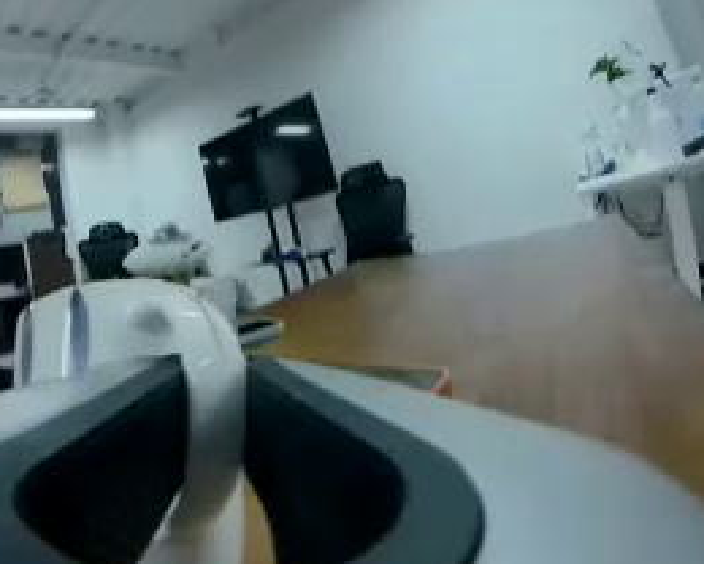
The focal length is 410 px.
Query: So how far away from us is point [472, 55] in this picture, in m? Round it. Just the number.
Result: 2.3
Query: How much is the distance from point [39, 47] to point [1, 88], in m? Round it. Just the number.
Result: 1.1
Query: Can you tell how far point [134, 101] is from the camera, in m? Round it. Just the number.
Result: 4.2
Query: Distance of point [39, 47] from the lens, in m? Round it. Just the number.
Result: 2.3
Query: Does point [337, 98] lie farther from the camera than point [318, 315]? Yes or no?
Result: Yes.
